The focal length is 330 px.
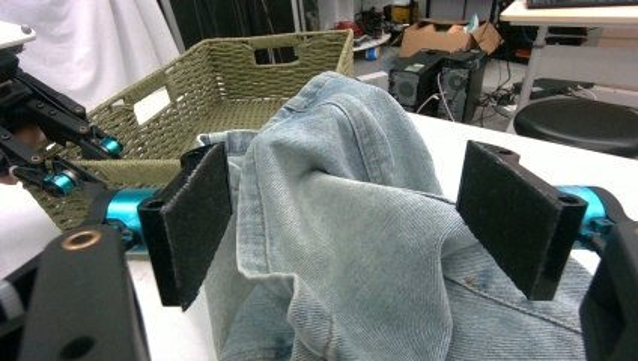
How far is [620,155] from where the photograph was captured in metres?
0.79

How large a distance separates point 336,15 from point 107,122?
116.43 inches

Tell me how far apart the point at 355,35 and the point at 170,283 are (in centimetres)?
316.9

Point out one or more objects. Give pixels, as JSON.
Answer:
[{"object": "jeans", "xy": [339, 187]}]

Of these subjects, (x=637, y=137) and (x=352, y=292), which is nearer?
(x=352, y=292)

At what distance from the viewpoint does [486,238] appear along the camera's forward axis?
0.10 m

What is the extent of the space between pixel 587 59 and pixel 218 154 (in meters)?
1.79

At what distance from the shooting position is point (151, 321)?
27.0 centimetres

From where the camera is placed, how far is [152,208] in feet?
0.23

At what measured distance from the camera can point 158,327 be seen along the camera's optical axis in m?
0.27

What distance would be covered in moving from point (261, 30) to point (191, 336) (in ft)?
5.04

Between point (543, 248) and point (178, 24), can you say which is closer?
point (543, 248)

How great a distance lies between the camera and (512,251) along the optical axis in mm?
84

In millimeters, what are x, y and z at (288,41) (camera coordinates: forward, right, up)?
(536, -50, 228)

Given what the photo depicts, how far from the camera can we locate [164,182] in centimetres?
25.1

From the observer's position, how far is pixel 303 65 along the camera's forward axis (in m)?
0.55

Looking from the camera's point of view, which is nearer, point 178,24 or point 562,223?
point 562,223

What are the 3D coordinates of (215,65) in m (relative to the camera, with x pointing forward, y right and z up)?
(0.584, -0.184, 0.205)
